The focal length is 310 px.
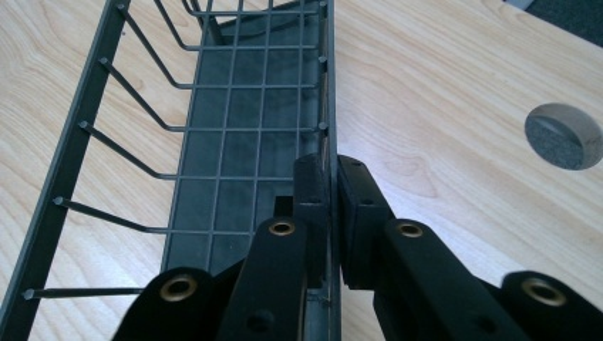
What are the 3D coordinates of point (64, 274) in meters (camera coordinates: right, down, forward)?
(-0.143, 0.064, 0.186)

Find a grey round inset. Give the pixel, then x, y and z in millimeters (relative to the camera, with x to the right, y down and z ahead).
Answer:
(563, 135), at (187, -25, 218)

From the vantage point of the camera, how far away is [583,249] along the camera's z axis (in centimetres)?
18.0

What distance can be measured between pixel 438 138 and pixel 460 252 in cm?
7.4

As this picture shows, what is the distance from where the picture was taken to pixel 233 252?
0.563ft

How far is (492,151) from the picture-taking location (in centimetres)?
20.3

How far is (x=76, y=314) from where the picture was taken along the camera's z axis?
0.584ft

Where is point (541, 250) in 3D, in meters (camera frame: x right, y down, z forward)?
(0.141, 0.048, 0.181)

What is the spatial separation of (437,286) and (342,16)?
0.240 m

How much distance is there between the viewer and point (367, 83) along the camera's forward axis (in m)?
0.224

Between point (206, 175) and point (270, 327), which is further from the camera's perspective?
point (206, 175)

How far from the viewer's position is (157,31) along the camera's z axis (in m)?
0.248

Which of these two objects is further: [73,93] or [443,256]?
[73,93]

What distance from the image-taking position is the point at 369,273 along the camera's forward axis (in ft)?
0.264

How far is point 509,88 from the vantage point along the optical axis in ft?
0.717

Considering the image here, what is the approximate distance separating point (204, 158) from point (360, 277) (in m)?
0.143

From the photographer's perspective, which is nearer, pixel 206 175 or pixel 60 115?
pixel 206 175
